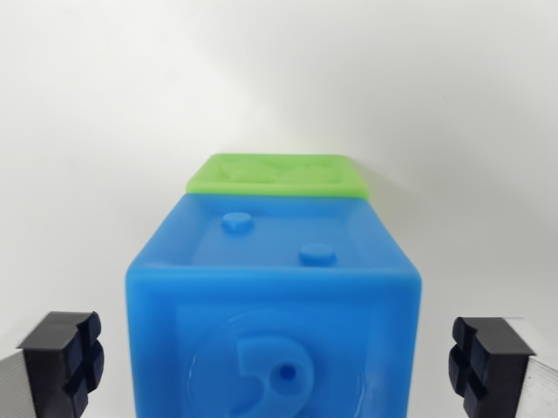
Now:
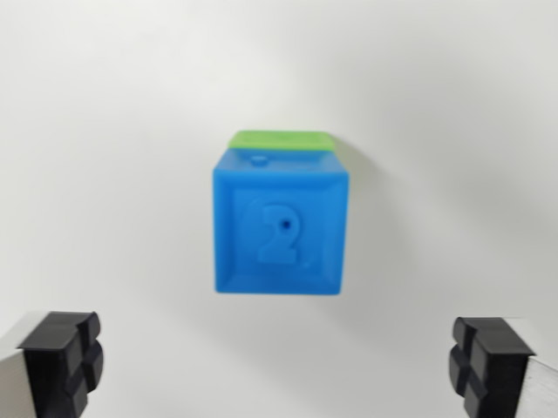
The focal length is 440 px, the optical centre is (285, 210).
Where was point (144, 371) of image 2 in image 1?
out of view
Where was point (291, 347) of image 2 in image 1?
out of view
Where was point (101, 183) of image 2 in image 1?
[7, 231]
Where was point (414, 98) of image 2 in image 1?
[483, 106]
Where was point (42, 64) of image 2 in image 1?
out of view
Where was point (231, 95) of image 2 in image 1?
[201, 100]
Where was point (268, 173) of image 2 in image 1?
[250, 272]
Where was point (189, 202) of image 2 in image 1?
hidden
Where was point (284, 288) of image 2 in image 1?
out of view
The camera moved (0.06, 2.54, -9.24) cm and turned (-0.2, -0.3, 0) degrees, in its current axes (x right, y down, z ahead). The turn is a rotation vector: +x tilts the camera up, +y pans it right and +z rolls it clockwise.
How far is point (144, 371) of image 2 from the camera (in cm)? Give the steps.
Match in image 1: out of view, so can't triangulate
Depth ≈ 31.6 cm
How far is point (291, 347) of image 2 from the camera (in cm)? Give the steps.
Match in image 1: out of view, so can't triangulate
Depth ≈ 30.9 cm
